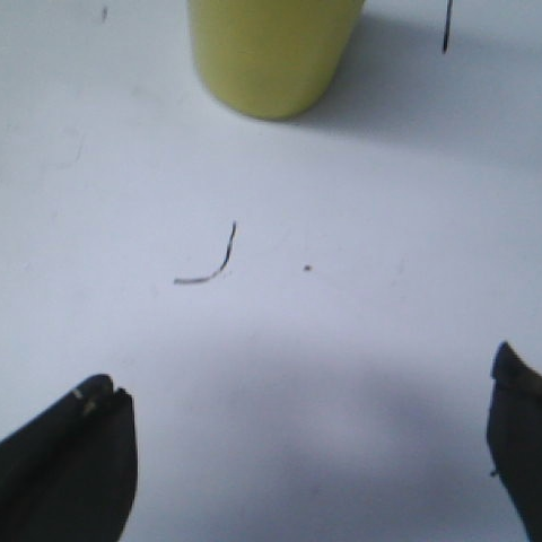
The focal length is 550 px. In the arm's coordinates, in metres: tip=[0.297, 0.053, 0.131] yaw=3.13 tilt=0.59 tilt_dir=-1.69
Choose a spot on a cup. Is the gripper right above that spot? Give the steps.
Cup: at (267, 55)
Spot straight below the gripper: (287, 398)
Gap right in the picture ~ -0.005 m
Gap up in the picture ~ 0.120 m
Picture right, in the arm's axes = (cos(yaw), sin(yaw)) = (cos(3.13), sin(3.13)) = (-1.000, 0.012)
Picture up, in the arm's axes = (-sin(yaw), cos(yaw)) = (-0.012, -1.000)
Move = gap right * picture right + gap up * picture up = -0.005 * (-1.000, 0.012) + 0.120 * (-0.012, -1.000) = (0.004, -0.120) m
Target = tip + move = (0.297, 0.053) + (0.004, -0.120) = (0.301, -0.067) m
Distance to move = sqrt(0.004**2 + (-0.120)**2) = 0.120 m
Lined up (within 0.02 m)? 0.120 >= 0.02, so no
